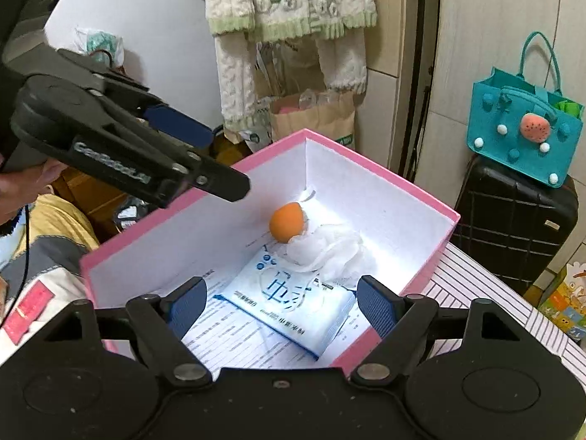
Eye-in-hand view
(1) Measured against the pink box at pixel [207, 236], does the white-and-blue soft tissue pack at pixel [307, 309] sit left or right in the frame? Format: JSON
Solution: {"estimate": "right"}
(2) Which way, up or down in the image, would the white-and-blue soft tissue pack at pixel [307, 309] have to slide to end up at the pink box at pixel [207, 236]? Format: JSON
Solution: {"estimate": "up"}
